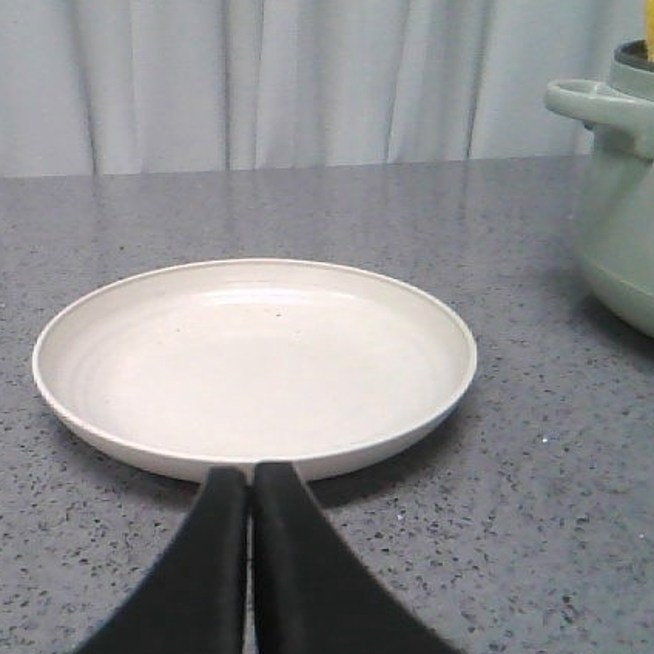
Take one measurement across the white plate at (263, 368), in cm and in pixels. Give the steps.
Actual size ≈ 18.4 cm
Edge pixels: (34, 372), (474, 366)
Size in pixels = √((474 − 34)² + (372 − 366)²) = 440 px
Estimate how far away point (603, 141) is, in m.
0.373
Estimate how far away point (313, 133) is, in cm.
74.6
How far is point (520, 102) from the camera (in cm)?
74.3
